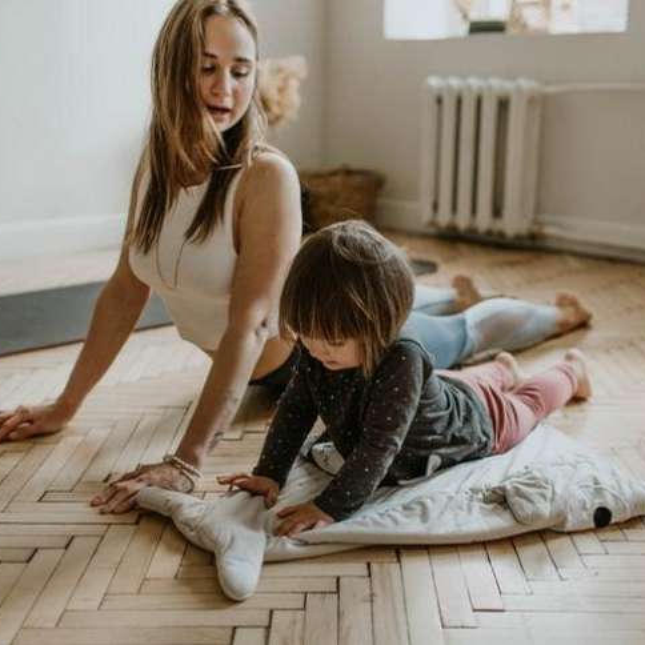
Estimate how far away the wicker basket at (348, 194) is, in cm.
450.0
